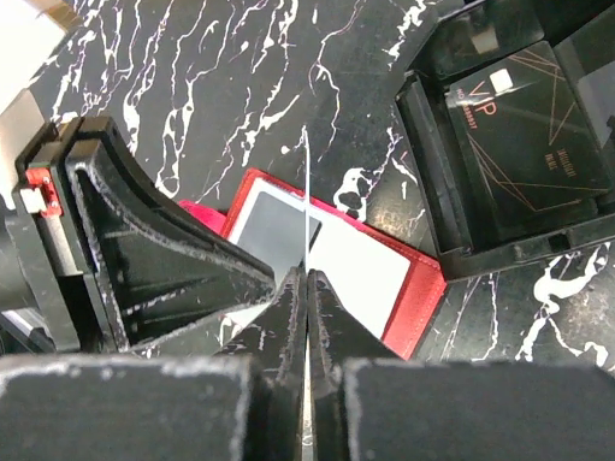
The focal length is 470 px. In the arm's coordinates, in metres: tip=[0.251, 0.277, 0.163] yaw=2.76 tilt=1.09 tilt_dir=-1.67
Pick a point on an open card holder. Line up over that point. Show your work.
Open card holder: at (419, 301)
Going straight down, the gripper lands at: (427, 288)
Gap right in the image ≈ -0.006 m
Gap up in the image ≈ -0.008 m
Image right, in the arm's axes = (cos(yaw), sin(yaw)) = (cos(2.76), sin(2.76)) = (-0.928, 0.372)
Image up, in the arm's axes = (-sin(yaw), cos(yaw)) = (-0.372, -0.928)
Move = gap right × image right + gap up × image up = -0.006 × (-0.928, 0.372) + (-0.008) × (-0.372, -0.928) = (0.009, 0.005) m
Target = tip + move = (0.251, 0.277) + (0.009, 0.005) = (0.260, 0.282) m
Length of the move = √(0.009² + 0.005²) = 0.010 m
Lined up already (within 0.02 m)? 0.010 < 0.02, so yes
